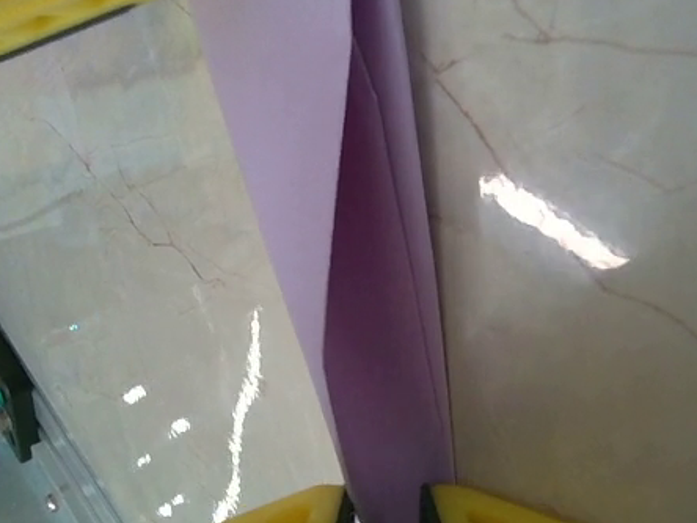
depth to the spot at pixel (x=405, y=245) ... 8 cm.
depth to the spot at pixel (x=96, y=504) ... 27 cm.
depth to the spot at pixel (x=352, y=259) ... 8 cm.
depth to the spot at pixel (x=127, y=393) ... 19 cm.
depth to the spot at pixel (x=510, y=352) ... 7 cm.
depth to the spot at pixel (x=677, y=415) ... 6 cm.
